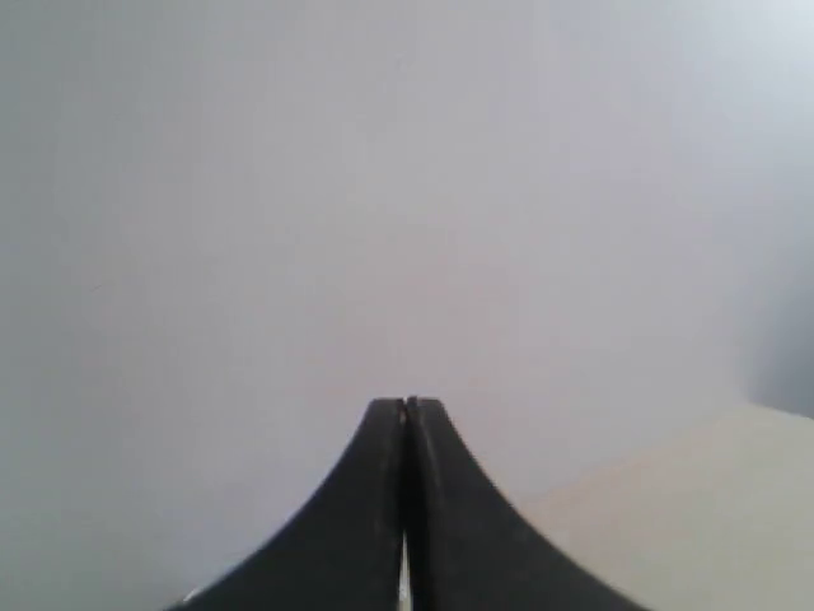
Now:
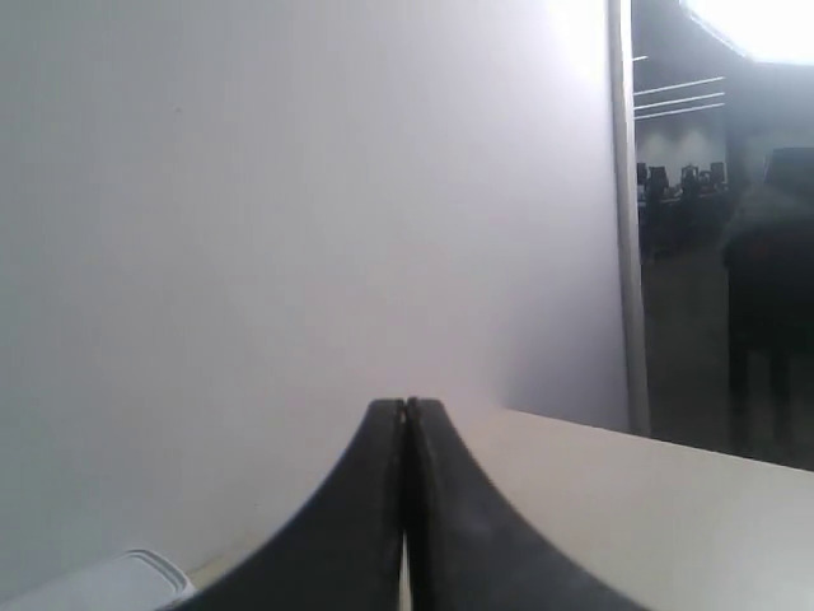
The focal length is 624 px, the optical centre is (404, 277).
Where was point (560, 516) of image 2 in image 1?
out of view
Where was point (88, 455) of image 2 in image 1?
[311, 427]
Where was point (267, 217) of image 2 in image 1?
[488, 177]
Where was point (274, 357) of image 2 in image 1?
[493, 333]
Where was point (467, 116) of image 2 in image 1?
[730, 42]
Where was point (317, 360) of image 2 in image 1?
[540, 338]
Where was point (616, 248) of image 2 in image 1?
out of view
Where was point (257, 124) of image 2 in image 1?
[479, 70]
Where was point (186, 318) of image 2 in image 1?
[403, 290]
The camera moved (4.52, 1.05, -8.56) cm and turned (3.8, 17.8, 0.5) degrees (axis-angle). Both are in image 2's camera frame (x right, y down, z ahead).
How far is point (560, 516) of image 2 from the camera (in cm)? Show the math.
In image 1: out of view, so can't triangulate
Depth by eye ≈ 77.0 cm
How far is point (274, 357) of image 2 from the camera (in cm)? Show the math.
In image 1: (493, 333)
Lens distortion: small
Corrected for the turn = (493, 333) rotated by (-3.8, -17.8, -0.5) degrees = (298, 376)
Disparity in x = 298 - 274 = 24 px
Pixels from centre = 298 - 404 = -106 px
Depth = (focal length * move right - pixels from centre * move ahead) / disparity = (624 * 4.52 - (-106) * (-8.56)) / 24 = (2820.48 - 907.36) / 24 = 1913.12 / 24 = 79.7 cm
